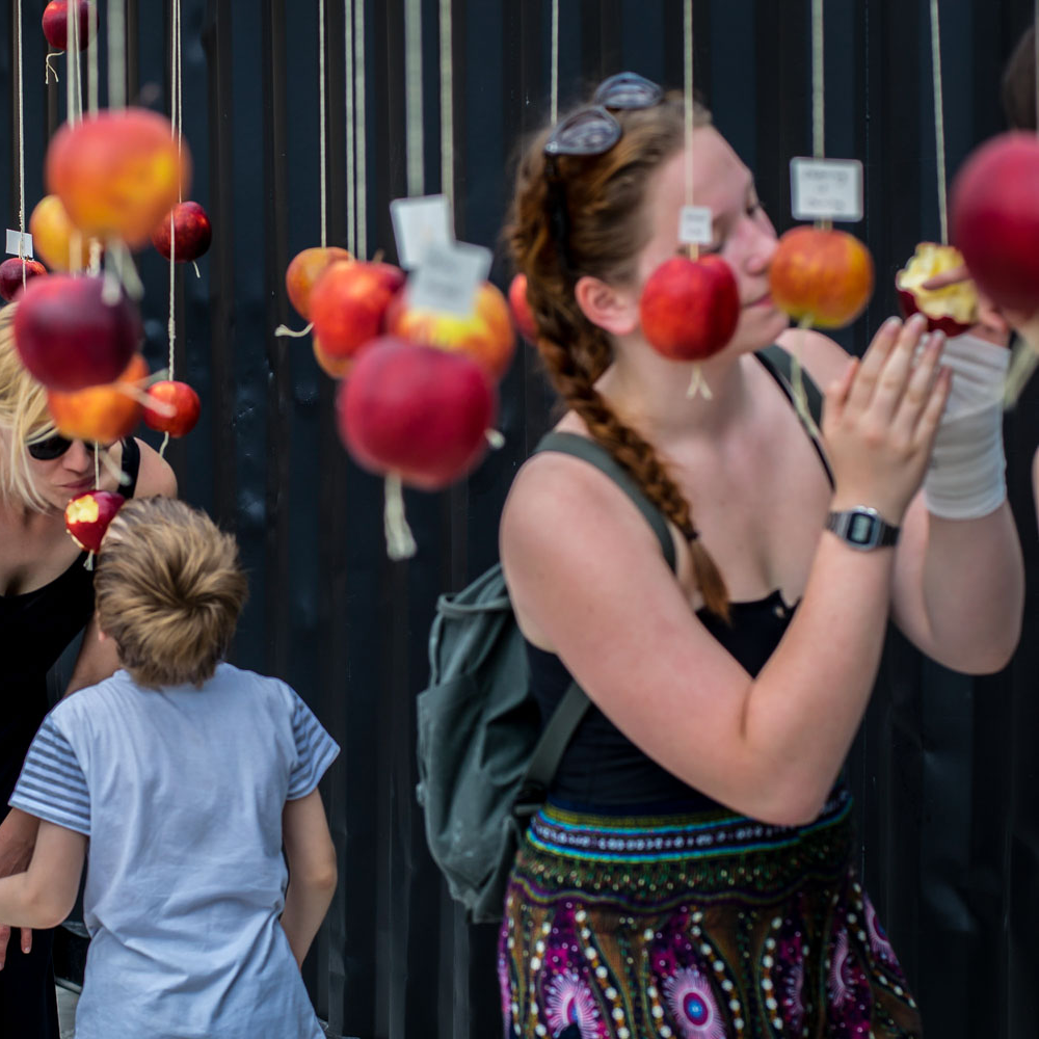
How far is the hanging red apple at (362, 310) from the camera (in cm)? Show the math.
Edge pixels: (378, 262), (330, 376)
Physical span ≈ 9.6 cm
Apparent span = √((378 - 330)² + (376 - 262)²) = 124 px
Focal length ≈ 6450 px
Distance from the camera = focal length × physical span / apparent span = 6450 × 9.6 / 124 = 499.4 cm
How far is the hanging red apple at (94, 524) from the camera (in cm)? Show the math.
Edge pixels: (115, 492), (84, 551)
Physical span ≈ 5.7 cm
Apparent span = √((115 - 84)² + (551 - 492)²) = 67 px
Distance from the camera = focal length × physical span / apparent span = 6450 × 5.7 / 67 = 548.7 cm
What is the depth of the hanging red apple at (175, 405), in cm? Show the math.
Edge pixels: (172, 380), (172, 437)
Physical span ≈ 4.9 cm
Apparent span = 437 - 380 = 57 px
Distance from the camera = focal length × physical span / apparent span = 6450 × 4.9 / 57 = 554.5 cm
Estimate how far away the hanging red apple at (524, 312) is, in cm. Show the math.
Edge pixels: (516, 275), (531, 343)
Physical span ≈ 5.6 cm
Apparent span = √((531 - 516)² + (343 - 275)²) = 70 px
Distance from the camera = focal length × physical span / apparent span = 6450 × 5.6 / 70 = 516.0 cm
